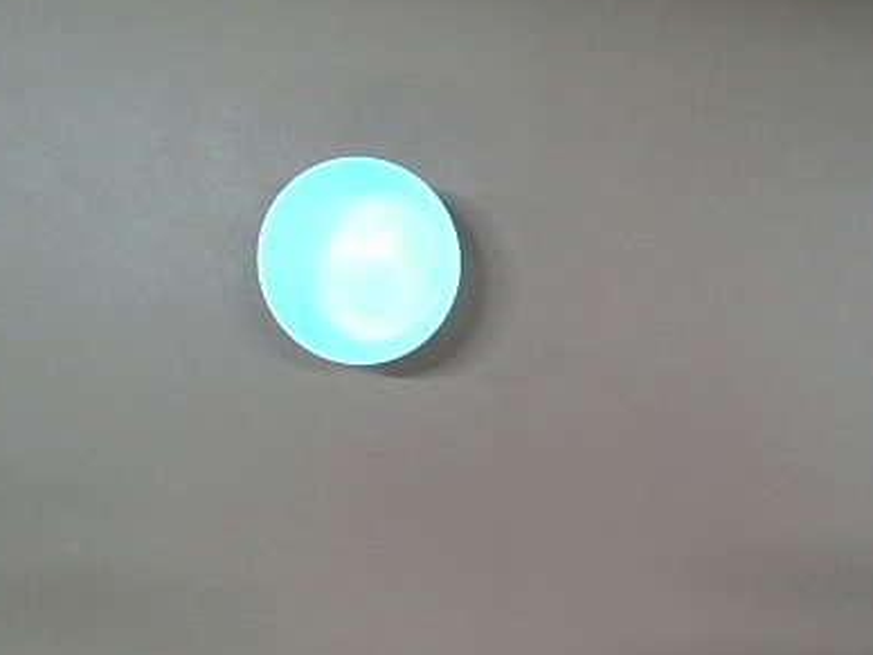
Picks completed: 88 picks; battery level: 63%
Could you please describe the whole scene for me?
A single bright, pale turquoise round object, which looks like a bowl or cup seen from above, sits on a plain grey-brown surface. It is left of centre in the upper half of the view, with a soft shadow along its right and lower edges. Nothing else is visible on the surface.
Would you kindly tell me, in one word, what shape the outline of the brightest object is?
Circular
the depth at the blue bowl seen at (x=361, y=259)? Roughly is fine. Say it as you would aloud.
Fifty-four centimetres
I need the width of the blue bowl seen at (x=361, y=259). Roughly is fine. Say it as you would aloud.
Twelve centimetres
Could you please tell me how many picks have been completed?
88 picks
